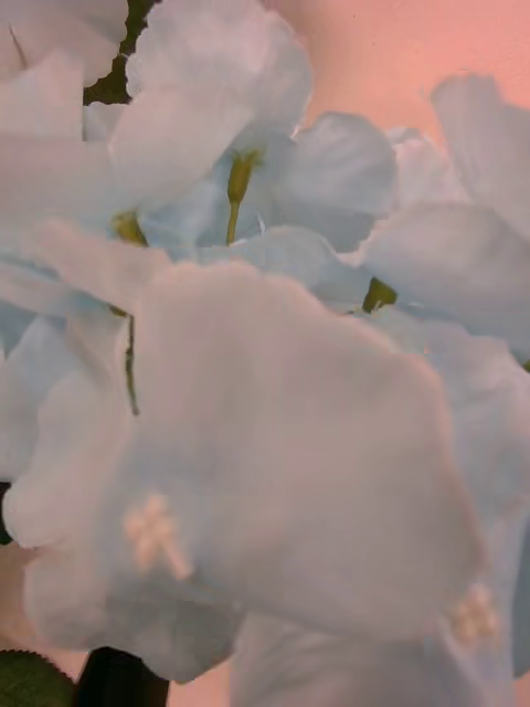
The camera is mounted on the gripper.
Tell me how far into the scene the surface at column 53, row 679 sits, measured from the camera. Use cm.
16.5 centimetres

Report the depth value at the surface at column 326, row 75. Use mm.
133 millimetres

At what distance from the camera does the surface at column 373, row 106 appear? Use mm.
130 millimetres

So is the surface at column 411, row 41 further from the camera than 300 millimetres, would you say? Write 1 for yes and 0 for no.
0

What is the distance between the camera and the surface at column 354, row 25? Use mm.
130 millimetres

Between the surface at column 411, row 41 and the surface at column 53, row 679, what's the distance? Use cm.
25.3 centimetres

